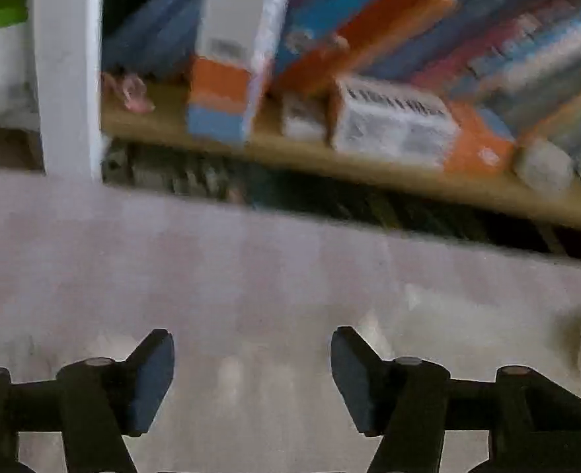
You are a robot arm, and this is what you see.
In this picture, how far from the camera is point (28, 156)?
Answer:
approximately 0.348m
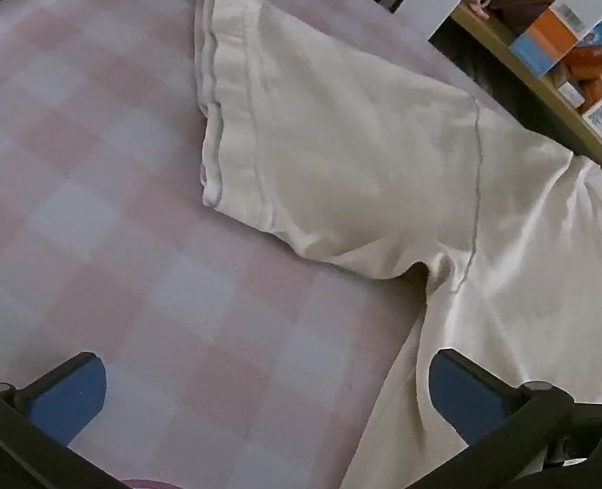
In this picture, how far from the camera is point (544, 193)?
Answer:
approximately 0.348m
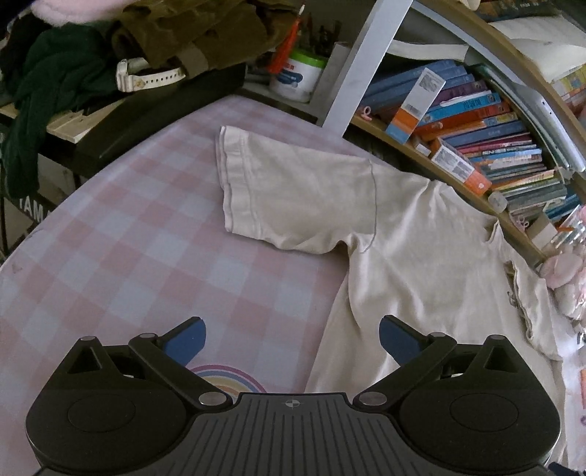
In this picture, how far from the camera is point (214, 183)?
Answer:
approximately 0.251m
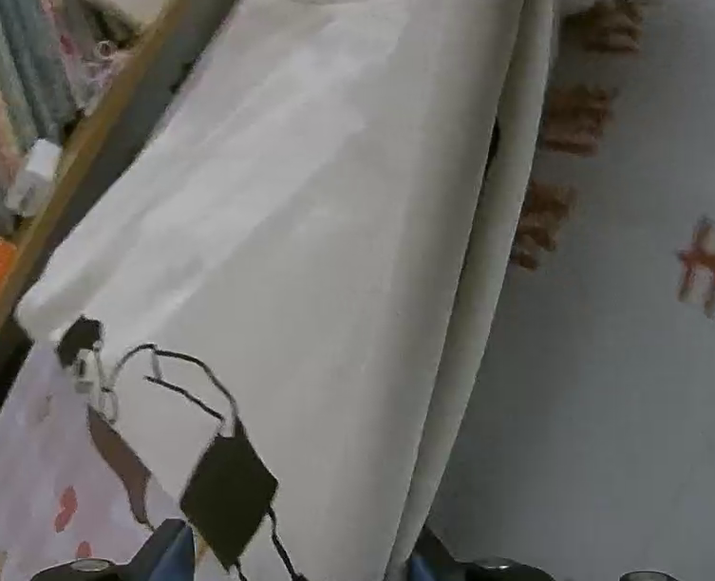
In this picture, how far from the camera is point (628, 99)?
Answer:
approximately 0.185m
